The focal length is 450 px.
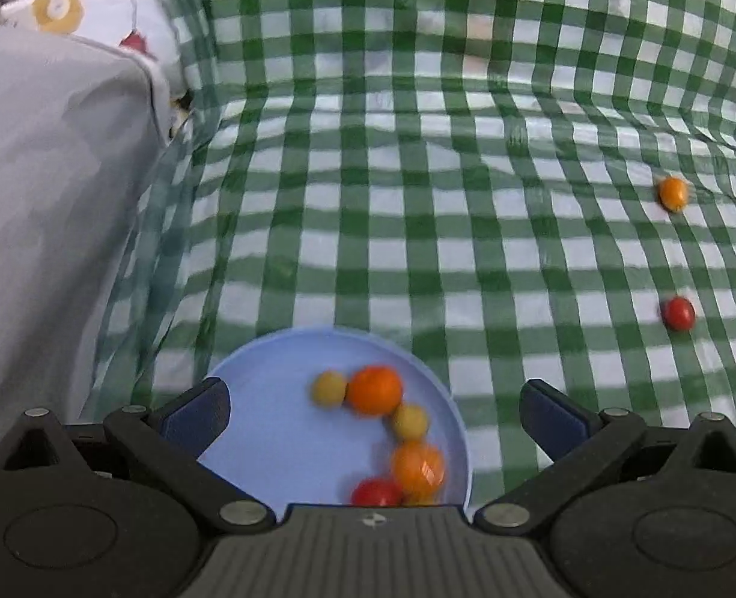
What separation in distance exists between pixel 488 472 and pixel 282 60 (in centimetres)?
49.1

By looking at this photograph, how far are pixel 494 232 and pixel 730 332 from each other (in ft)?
0.904

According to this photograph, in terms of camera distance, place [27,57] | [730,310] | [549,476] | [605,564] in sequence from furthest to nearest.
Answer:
1. [730,310]
2. [27,57]
3. [549,476]
4. [605,564]

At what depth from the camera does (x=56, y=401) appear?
0.281 meters

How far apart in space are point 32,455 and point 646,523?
0.117m

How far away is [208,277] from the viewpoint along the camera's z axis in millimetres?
356

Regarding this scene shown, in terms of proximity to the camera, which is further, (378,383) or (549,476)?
(378,383)

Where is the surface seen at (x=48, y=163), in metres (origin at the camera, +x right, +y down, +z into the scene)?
(-0.254, -0.103, 0.275)

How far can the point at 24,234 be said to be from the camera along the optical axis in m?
0.251

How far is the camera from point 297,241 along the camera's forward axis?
15.04 inches

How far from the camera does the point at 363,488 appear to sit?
268 millimetres

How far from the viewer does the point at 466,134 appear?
460mm

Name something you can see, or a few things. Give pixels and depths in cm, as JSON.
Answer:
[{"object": "pale blue plate", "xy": [270, 450], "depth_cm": 29.5}, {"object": "grey cushion", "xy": [29, 174], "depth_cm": 26.0}]

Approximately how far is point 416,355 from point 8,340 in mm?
302

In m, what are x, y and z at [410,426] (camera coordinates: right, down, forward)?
(0.028, 0.087, 0.294)

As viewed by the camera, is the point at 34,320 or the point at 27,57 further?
the point at 27,57

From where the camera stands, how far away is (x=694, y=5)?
14.82 inches

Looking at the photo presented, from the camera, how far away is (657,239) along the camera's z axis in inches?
15.62
